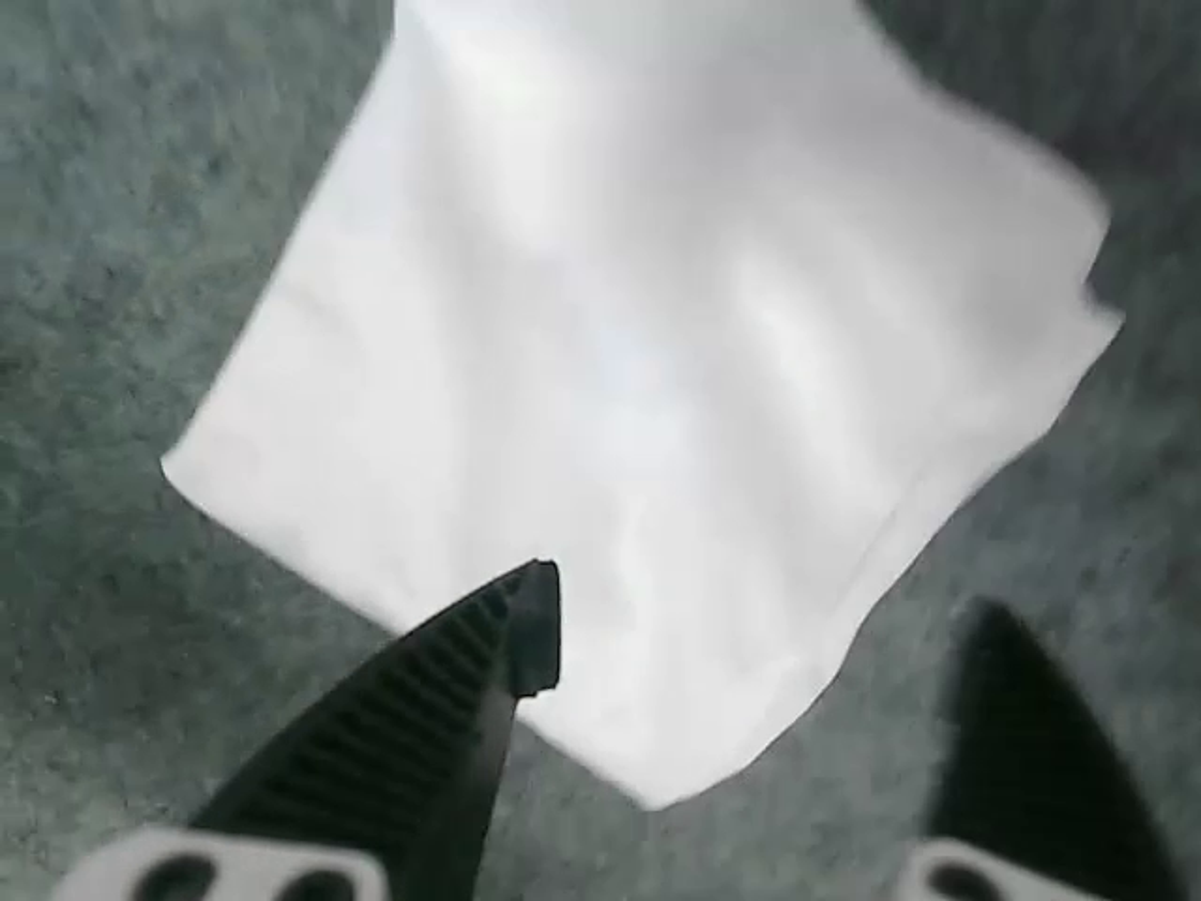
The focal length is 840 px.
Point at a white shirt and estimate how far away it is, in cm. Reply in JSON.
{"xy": [659, 359], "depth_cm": 19.1}
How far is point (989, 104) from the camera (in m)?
0.169
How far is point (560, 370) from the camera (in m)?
0.195
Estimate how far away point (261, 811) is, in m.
0.080
